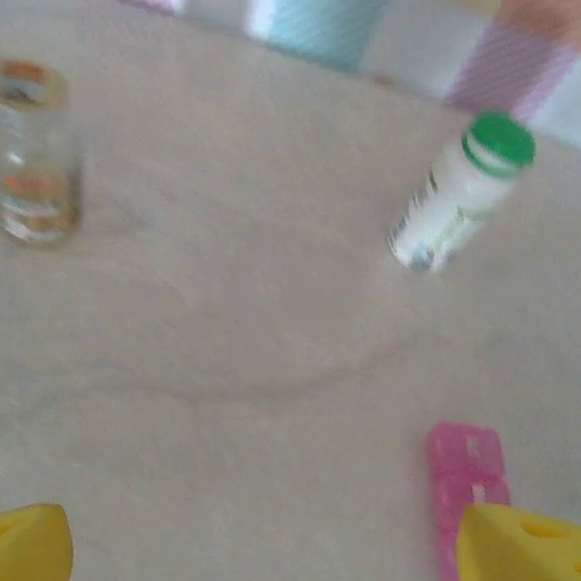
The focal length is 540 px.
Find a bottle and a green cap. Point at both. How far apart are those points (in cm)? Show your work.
Bottle: at (473, 177), depth ≈ 31.4 cm
Green cap: at (496, 133), depth ≈ 30.8 cm
Gap in the image plane ≈ 2.6 cm
Depth gap = 31.4 − 30.8 = 0.6 cm
Distance = √(gap in the image plane² + depth gap²) = √(2.6² + 0.6²) = 2.7 cm
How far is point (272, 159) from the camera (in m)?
0.407
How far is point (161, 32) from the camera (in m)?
0.453
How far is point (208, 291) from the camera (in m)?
0.332
